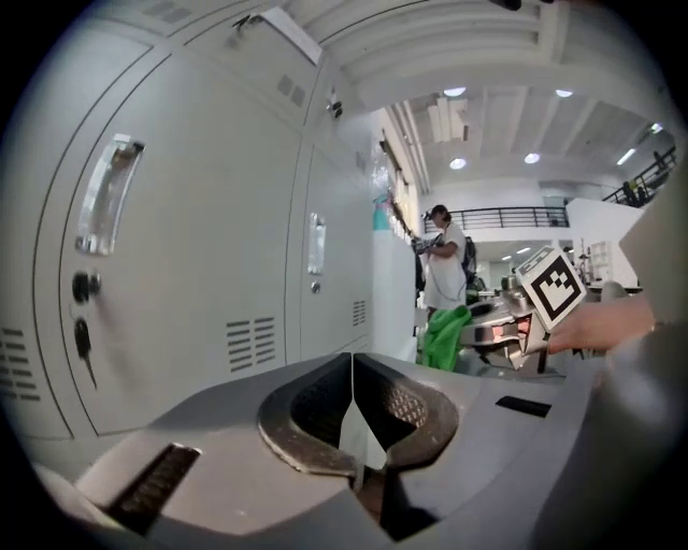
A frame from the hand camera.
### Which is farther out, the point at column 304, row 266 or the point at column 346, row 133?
The point at column 346, row 133 is the more distant one.

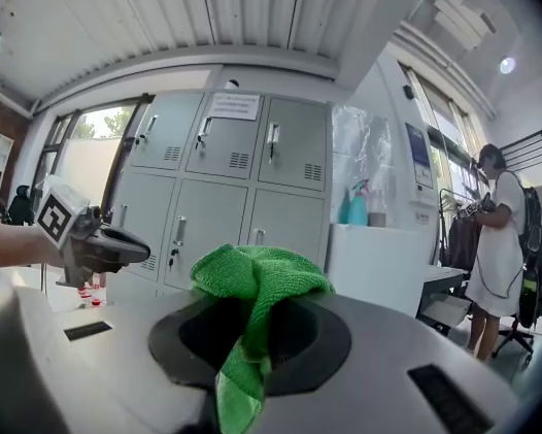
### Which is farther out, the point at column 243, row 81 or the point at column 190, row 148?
The point at column 243, row 81 is the more distant one.

